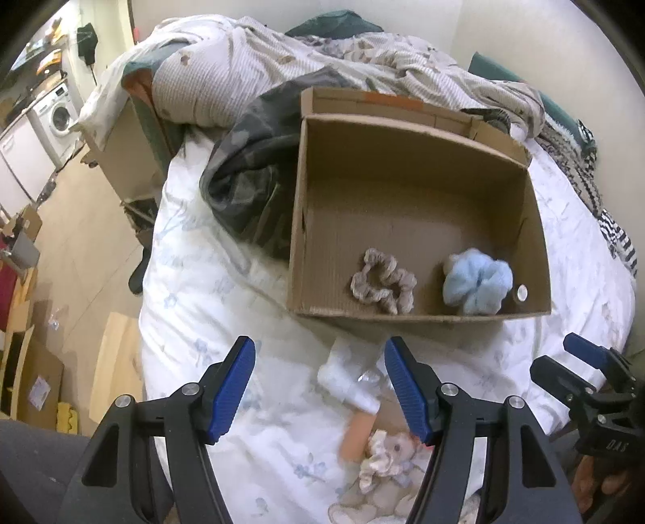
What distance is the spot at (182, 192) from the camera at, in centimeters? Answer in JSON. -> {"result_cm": 34.7}
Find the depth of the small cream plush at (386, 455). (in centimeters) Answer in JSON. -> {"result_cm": 17.5}
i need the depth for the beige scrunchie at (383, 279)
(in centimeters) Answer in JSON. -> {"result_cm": 27.0}
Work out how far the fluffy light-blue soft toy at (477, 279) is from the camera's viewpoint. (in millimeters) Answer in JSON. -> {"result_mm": 234}
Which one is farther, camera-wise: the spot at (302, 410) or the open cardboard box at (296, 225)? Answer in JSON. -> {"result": "spot at (302, 410)"}
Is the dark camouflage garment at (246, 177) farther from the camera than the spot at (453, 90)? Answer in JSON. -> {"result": false}
